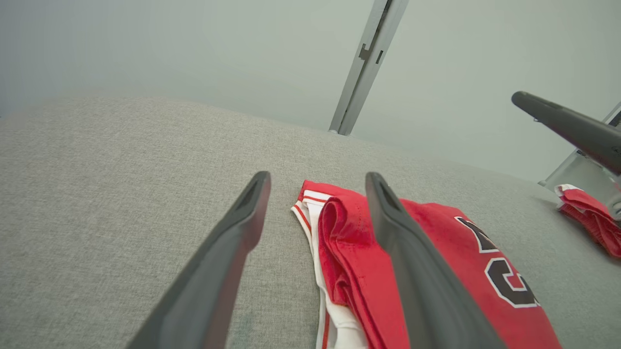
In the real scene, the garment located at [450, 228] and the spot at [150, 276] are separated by 10.0 inches, point to point.
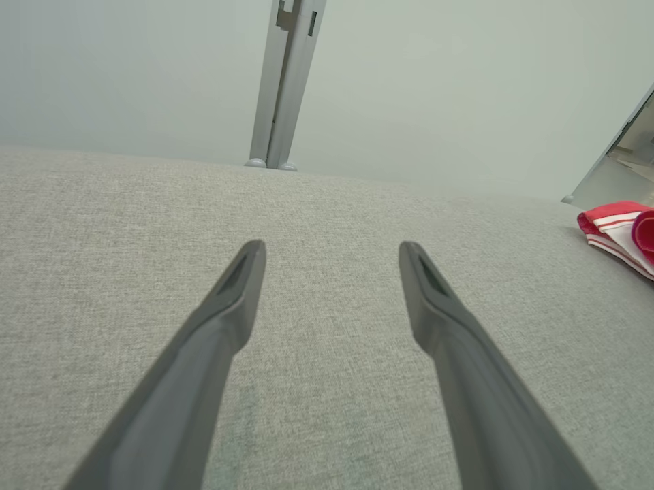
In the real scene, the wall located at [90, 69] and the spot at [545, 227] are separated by 25.6 inches, point to point.
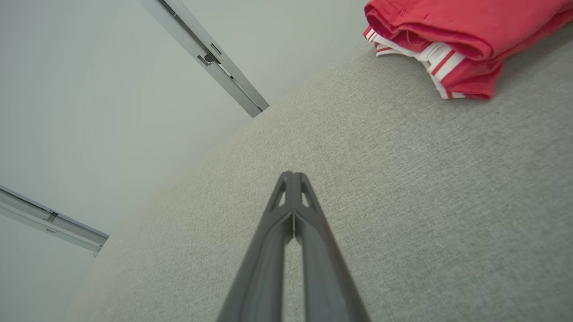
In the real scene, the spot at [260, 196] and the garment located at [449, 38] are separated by 8.7 inches, point to point.
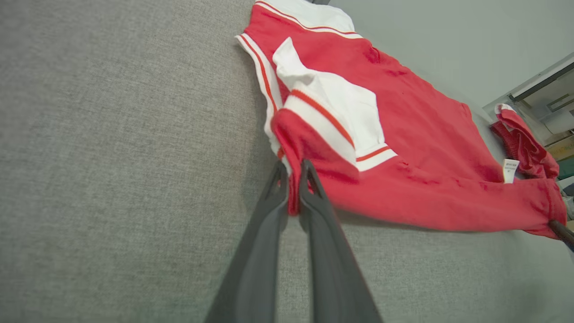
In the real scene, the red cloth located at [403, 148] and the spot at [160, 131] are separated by 8.9 inches, point to point.
